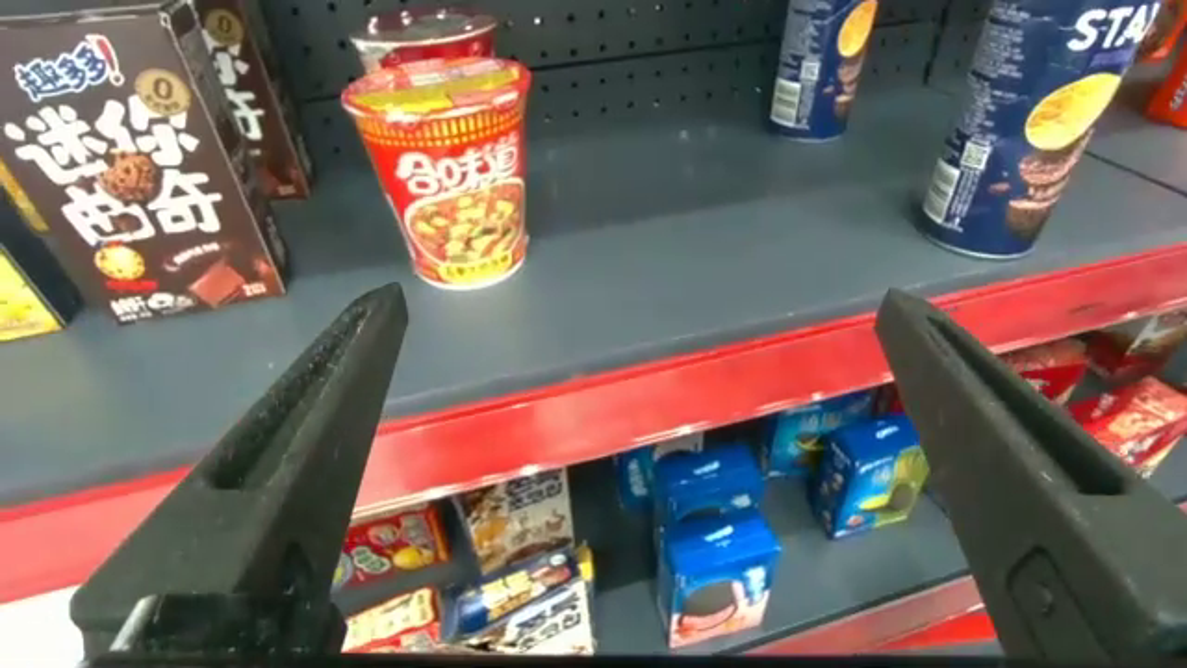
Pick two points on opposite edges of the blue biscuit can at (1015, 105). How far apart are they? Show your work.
Physical span ≈ 6.9 cm
Opposite edges: (966, 79), (1086, 143)
Apparent span = sqrt((1086 - 966)^2 + (143 - 79)^2) = 136 px
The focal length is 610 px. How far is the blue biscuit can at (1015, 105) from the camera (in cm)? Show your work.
Distance = focal length * physical span / apparent span = 610 * 6.9 / 136 = 30.9 cm
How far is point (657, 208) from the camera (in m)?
0.418
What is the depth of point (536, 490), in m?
0.579
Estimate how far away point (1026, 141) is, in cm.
32.0
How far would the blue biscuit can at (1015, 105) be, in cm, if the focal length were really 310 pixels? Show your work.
Distance = focal length * physical span / apparent span = 310 * 6.9 / 136 = 15.7 cm
